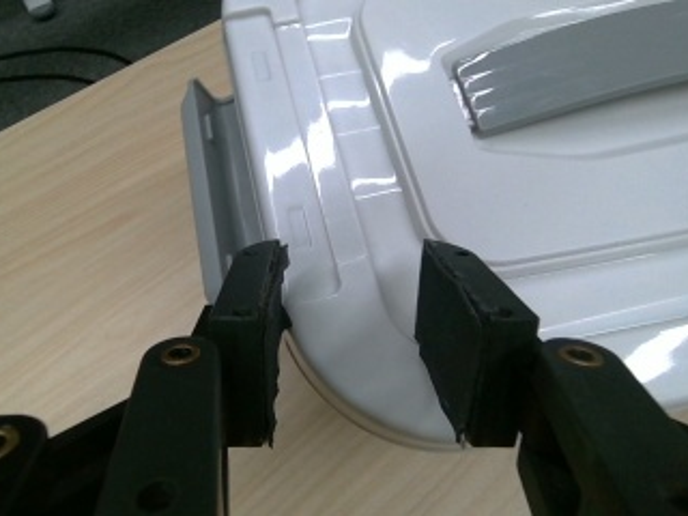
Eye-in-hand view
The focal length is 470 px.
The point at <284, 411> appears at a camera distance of 222 mm.
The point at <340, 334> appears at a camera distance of 117 mm.
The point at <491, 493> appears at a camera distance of 211 mm.
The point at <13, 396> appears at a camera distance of 219 mm.
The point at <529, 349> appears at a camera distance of 76 mm.
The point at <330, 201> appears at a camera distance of 148 mm.
